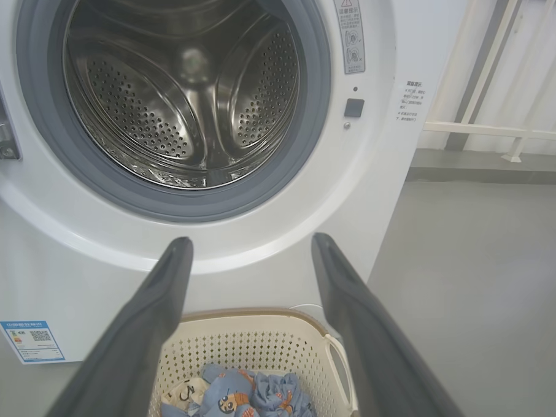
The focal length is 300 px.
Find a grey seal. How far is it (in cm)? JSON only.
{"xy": [212, 205], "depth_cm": 40.9}
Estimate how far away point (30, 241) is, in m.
0.371
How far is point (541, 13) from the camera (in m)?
1.119
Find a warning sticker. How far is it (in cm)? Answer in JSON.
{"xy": [348, 32], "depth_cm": 32.2}
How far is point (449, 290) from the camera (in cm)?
78.4
